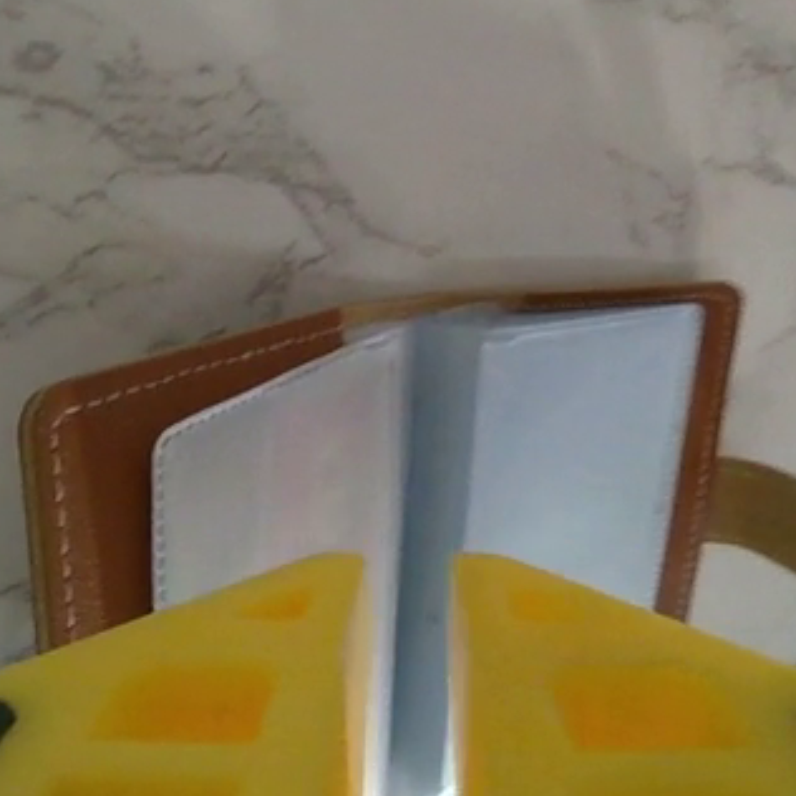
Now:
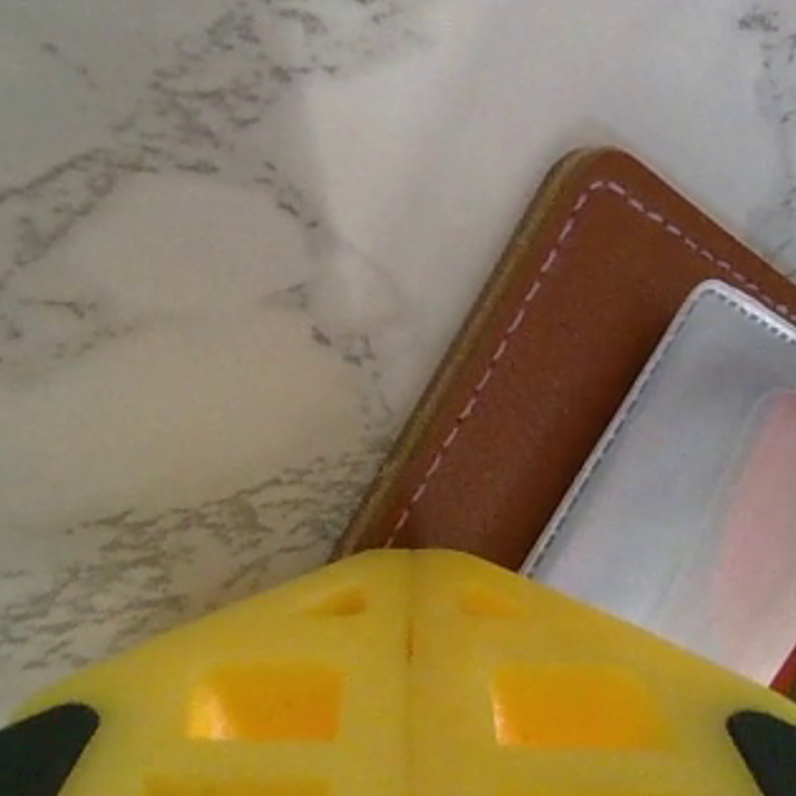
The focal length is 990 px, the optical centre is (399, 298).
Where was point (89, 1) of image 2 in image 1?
out of view
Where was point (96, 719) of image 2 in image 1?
on the gripper
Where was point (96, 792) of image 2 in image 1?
on the gripper
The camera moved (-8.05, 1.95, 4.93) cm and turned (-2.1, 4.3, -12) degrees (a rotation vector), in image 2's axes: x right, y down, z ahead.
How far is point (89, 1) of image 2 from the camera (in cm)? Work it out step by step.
Match in image 1: out of view, so can't triangulate
Estimated depth: about 6.0 cm
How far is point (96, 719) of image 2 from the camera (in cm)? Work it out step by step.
Match in image 1: it moves with the camera, so can't triangulate
Estimated depth: about 6.2 cm
